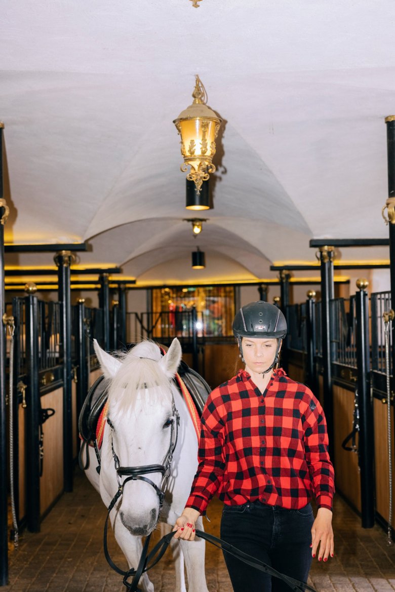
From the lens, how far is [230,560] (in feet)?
6.22

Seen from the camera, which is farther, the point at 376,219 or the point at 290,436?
the point at 376,219

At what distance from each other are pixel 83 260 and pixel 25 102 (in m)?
6.31

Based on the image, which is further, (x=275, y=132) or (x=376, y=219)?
(x=376, y=219)

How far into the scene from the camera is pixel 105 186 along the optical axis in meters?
5.39

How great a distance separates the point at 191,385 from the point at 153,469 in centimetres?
115

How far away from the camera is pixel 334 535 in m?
4.28

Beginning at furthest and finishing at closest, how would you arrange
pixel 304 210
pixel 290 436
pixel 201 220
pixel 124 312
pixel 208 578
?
1. pixel 124 312
2. pixel 201 220
3. pixel 304 210
4. pixel 208 578
5. pixel 290 436

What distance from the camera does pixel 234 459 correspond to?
1970 millimetres

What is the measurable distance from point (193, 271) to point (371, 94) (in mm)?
11592

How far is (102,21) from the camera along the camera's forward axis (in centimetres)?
301

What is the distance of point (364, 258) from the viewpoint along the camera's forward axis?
10.1 m

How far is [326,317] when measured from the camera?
5996mm

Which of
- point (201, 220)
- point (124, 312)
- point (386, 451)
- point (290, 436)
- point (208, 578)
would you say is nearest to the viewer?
point (290, 436)

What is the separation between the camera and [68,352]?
238 inches

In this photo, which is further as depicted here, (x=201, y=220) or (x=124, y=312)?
(x=124, y=312)

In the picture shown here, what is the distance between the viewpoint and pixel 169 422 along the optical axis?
7.28ft

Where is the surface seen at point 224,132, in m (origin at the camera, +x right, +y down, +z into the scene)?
(0.21, -1.30, 4.78)

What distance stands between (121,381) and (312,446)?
2.40ft

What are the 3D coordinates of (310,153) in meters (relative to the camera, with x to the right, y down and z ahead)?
(0.94, -1.18, 4.94)

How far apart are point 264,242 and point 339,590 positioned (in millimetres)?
6936

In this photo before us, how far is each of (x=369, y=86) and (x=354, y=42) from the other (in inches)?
19.9

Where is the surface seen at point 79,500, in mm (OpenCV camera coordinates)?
(-1077, 1868, 5473)
